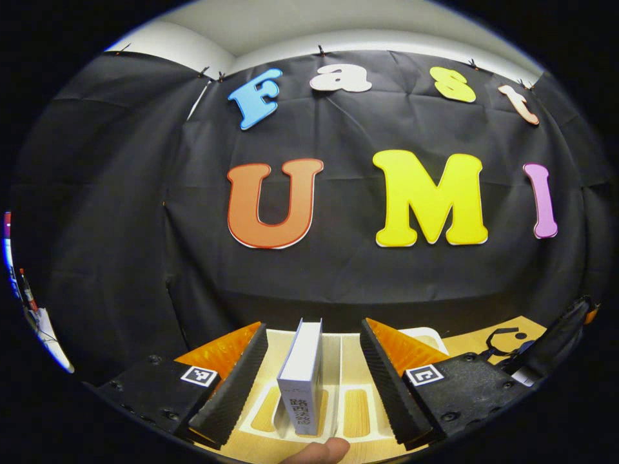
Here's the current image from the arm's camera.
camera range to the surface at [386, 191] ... 21 in
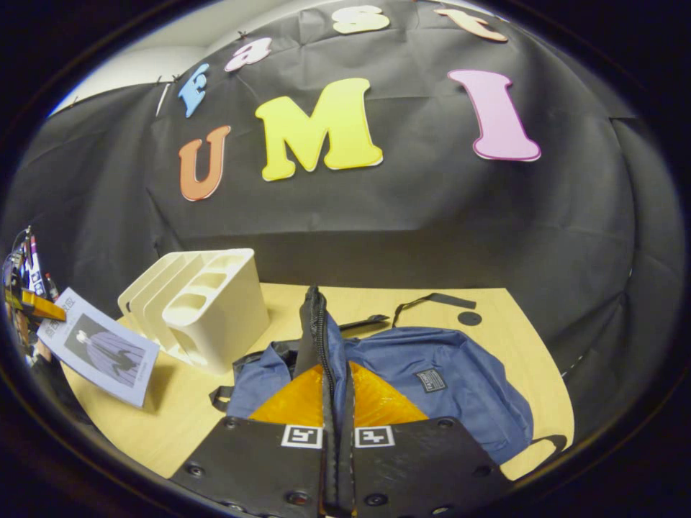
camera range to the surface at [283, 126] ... 22 in
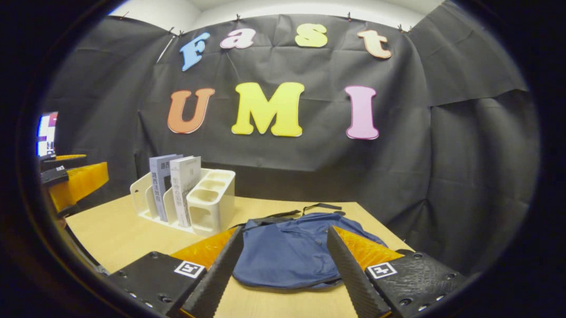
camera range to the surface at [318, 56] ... 30 in
